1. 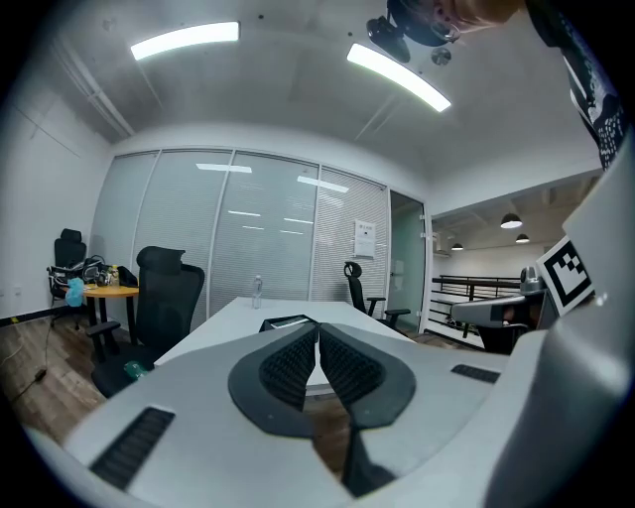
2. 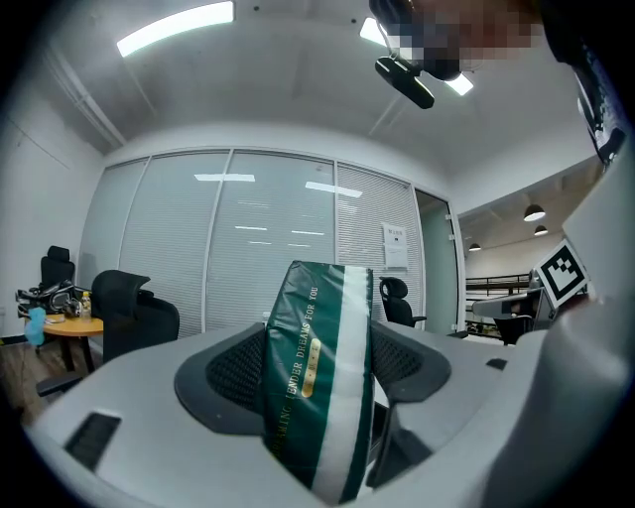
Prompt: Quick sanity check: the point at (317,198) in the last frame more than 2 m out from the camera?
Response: no

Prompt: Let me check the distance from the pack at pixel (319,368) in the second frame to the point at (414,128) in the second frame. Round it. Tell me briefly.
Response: I'd say 3.4 m.

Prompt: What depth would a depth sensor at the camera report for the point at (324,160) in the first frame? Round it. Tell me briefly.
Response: Looks like 1.8 m.

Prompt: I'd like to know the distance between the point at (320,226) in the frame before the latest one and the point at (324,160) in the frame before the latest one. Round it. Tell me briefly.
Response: Somewhere around 0.9 m.

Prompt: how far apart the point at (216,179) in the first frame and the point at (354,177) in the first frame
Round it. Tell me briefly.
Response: Around 1.8 m.

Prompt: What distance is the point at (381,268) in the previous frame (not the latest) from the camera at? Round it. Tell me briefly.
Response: Close to 1.9 m.

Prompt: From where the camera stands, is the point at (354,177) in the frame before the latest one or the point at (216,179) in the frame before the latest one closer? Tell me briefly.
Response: The point at (216,179) in the frame before the latest one is closest.

